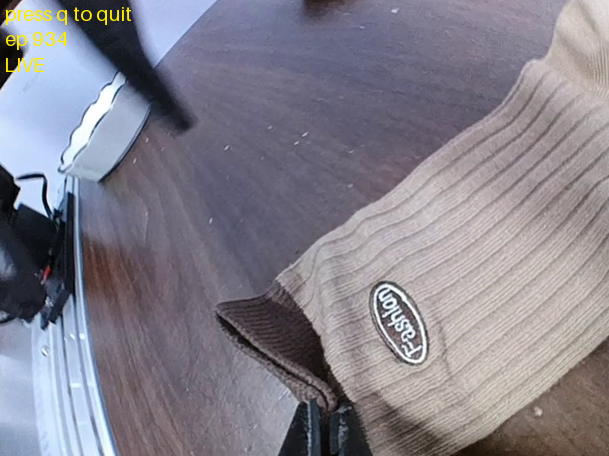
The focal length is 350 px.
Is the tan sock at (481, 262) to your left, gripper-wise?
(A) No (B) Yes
(A) No
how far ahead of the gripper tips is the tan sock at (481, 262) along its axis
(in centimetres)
1.7 cm
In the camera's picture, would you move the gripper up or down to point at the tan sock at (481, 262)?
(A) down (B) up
(B) up
